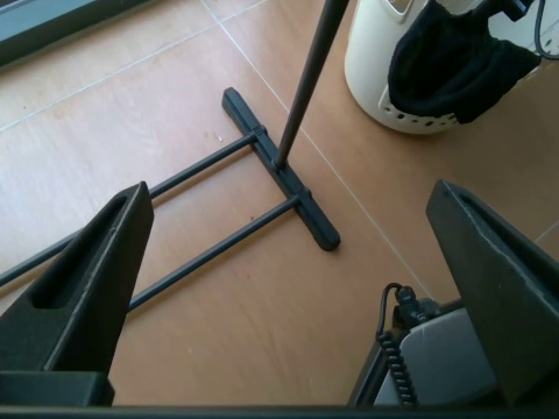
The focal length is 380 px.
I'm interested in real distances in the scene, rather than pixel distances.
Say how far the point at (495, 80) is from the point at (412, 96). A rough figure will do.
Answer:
4in.
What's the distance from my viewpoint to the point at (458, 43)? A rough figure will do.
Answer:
19in.
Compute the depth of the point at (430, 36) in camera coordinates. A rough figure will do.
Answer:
18in.
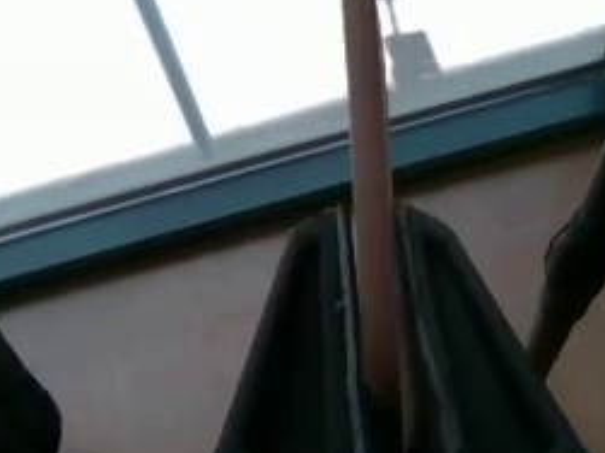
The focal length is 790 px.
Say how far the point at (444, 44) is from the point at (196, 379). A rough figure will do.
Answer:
27in.
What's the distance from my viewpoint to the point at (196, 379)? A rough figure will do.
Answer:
51in.
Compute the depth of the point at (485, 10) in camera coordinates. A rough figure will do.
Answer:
50in.
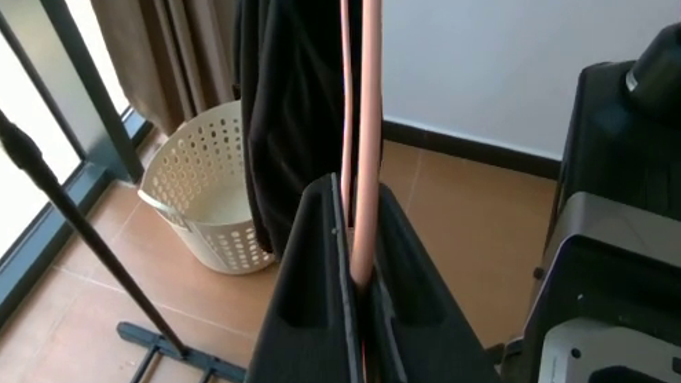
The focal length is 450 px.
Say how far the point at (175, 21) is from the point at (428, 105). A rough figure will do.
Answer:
32in.
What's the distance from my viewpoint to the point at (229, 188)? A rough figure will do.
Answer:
57in.
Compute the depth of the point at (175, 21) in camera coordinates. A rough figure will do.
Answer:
50in.
